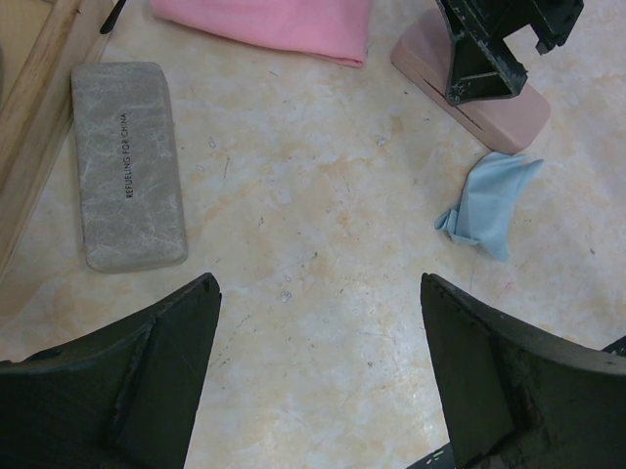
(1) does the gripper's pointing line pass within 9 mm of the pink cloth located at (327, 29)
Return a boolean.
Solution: False
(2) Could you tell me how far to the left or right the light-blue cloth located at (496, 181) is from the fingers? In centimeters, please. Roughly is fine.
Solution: Right 17 cm.
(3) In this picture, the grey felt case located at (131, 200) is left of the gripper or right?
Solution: Left.
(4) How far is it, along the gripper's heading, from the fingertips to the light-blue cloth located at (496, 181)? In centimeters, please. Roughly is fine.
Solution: ~20 cm.
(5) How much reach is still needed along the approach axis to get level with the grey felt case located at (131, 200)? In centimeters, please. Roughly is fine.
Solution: ~11 cm.
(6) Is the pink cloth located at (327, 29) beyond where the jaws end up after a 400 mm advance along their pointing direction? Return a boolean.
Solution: False
